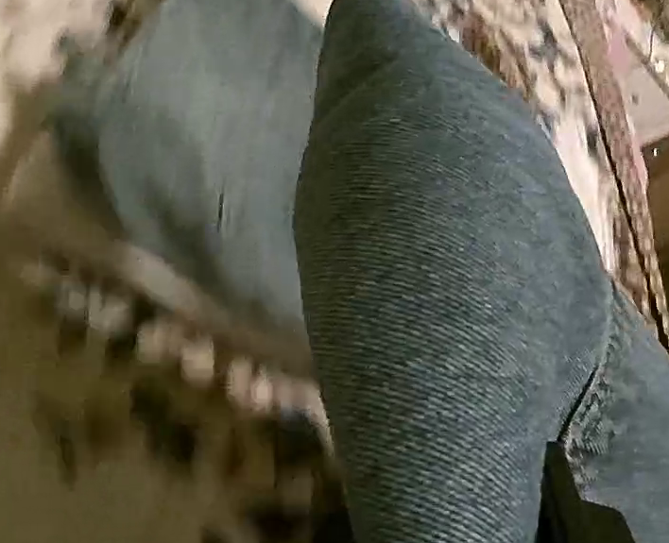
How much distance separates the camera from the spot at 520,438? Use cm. About 9 cm.
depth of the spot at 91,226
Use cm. I'd say 28 cm.
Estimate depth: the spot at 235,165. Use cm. Approximately 29 cm.
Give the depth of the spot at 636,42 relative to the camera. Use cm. I'd say 128 cm.
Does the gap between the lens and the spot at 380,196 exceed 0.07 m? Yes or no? yes
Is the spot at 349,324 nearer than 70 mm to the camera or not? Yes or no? no
